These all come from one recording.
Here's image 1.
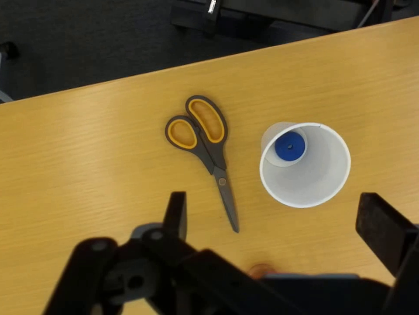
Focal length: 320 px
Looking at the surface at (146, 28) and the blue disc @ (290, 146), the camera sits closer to the blue disc @ (290, 146).
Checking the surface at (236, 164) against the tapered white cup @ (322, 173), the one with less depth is the tapered white cup @ (322, 173).
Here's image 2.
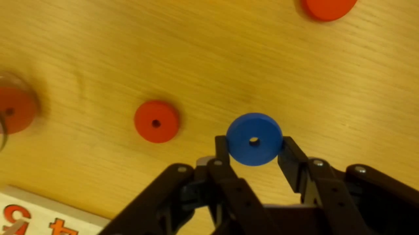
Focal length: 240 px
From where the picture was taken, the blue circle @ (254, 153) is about 0.159 m away.
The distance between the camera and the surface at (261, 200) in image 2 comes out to 0.232 m.
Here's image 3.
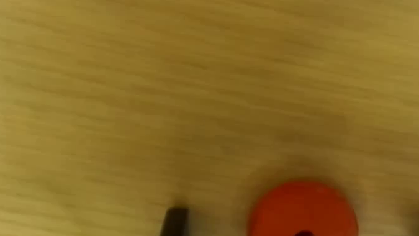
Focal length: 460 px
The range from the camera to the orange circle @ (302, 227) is 0.147 m.
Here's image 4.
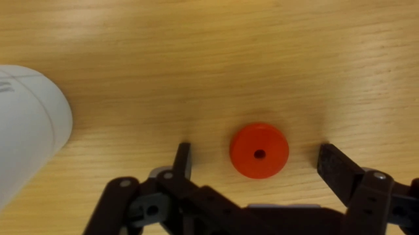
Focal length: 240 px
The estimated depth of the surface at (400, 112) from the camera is 0.150 m.
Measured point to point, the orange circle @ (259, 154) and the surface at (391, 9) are 0.108 m apart.
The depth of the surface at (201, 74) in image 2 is 0.187 m.
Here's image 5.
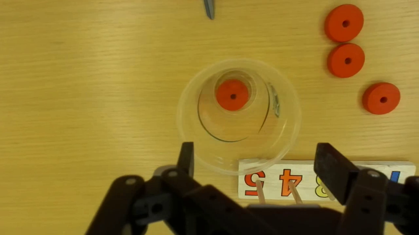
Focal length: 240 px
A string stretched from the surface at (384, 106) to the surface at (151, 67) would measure 0.272 m.
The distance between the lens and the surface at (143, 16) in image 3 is 0.138 m.
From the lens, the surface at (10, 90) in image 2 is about 0.188 m away.
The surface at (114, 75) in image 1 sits 1.273 m from the camera.
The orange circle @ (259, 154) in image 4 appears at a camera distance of 0.153 m.
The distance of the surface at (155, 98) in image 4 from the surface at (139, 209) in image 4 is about 0.066 m.
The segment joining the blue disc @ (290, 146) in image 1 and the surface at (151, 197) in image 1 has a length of 0.202 m.
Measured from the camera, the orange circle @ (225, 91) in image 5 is 0.254 m away.
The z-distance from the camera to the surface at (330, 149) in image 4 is 0.147 m.
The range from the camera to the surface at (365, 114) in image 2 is 0.195 m.
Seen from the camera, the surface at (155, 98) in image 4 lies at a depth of 0.146 m.
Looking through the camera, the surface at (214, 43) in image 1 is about 1.226 m away.
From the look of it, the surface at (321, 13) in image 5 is 0.254 m from the camera.
